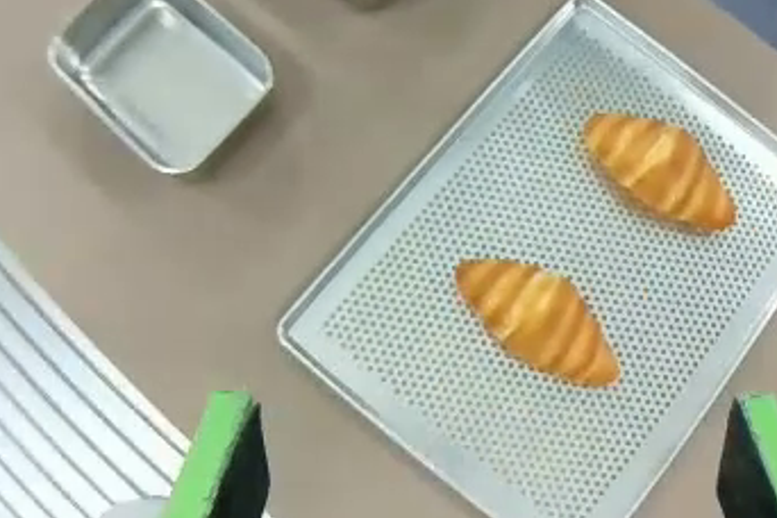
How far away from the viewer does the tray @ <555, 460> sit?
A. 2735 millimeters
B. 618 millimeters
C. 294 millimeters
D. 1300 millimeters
B. 618 millimeters

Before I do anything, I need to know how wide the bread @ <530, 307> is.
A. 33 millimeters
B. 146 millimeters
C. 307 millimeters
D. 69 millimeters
D. 69 millimeters

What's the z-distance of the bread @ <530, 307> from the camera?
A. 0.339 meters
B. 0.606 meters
B. 0.606 meters

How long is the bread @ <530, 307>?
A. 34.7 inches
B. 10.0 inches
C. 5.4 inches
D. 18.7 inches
C. 5.4 inches

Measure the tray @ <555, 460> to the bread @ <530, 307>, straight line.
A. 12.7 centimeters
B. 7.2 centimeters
A. 12.7 centimeters

